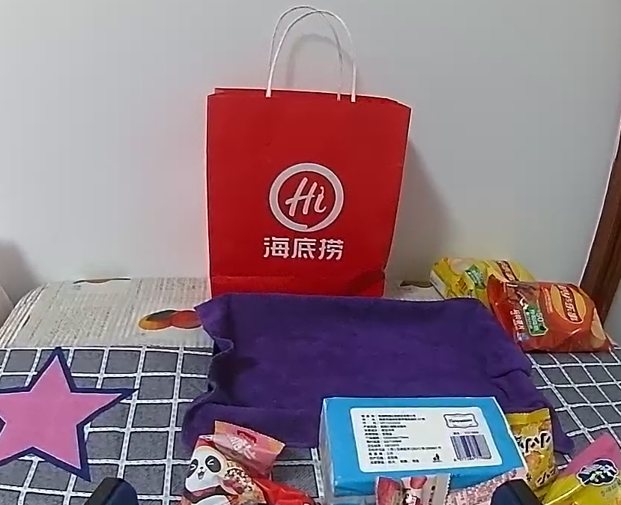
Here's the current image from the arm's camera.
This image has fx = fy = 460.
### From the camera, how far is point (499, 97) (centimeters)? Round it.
The depth is 64 cm.

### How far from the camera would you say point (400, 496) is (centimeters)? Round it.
Somewhere near 27 cm.

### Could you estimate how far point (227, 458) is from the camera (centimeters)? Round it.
Looks like 30 cm.

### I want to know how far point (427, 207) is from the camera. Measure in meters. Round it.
The camera is 0.70 m from point (427, 207).

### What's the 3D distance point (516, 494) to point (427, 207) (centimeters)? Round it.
approx 63 cm

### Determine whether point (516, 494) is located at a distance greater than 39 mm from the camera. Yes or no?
yes

